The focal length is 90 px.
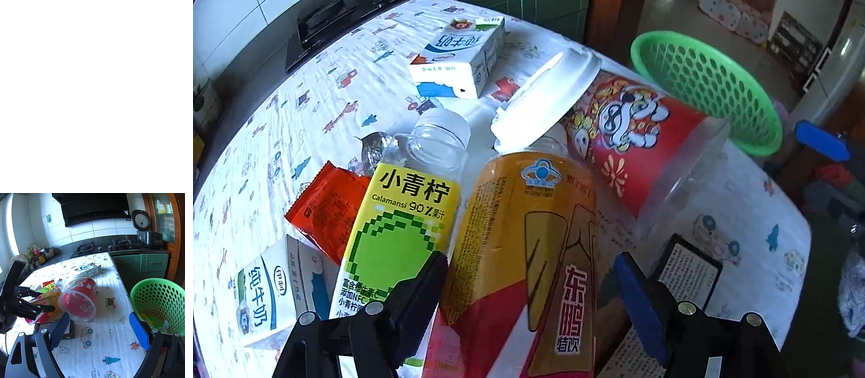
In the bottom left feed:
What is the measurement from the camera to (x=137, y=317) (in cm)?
9.1

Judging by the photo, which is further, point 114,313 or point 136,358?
point 114,313

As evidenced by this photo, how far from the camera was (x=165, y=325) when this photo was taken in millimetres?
278

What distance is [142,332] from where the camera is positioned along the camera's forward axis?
6.8 cm

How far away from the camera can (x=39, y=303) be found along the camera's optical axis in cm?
20.4

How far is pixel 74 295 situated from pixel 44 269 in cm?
66.9

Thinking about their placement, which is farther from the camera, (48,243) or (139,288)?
(48,243)

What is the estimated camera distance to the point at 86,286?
211mm

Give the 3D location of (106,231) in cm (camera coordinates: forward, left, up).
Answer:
(105.9, -18.8, 76.5)

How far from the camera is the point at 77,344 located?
0.158 meters

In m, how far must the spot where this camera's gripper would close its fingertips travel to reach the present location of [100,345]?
0.081

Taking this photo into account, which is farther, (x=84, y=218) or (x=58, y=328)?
(x=84, y=218)

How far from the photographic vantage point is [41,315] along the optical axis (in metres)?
0.200

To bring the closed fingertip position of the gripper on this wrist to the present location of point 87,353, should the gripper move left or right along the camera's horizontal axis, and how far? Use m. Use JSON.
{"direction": "left", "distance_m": 0.023}

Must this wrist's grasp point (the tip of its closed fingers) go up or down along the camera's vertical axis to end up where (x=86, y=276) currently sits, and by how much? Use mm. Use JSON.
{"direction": "up", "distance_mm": 72}

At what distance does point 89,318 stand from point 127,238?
126.8cm

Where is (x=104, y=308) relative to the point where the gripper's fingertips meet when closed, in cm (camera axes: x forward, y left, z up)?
(10.0, -2.2, -2.0)

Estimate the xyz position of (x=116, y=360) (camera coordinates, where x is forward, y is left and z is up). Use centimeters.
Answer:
(11.2, -4.2, -13.8)

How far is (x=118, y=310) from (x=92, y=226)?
1.205m

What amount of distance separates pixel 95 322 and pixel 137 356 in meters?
0.128

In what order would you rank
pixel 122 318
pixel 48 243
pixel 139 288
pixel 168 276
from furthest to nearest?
pixel 48 243 > pixel 168 276 > pixel 139 288 > pixel 122 318

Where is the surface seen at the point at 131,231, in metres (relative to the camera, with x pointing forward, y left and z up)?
(1.010, -0.556, 0.805)

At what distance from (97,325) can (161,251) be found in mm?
964

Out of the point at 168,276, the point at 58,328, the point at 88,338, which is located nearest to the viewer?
the point at 58,328

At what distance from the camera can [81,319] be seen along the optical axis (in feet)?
0.703

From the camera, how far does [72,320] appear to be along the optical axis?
19.5cm

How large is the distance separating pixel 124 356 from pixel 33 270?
3.696 ft
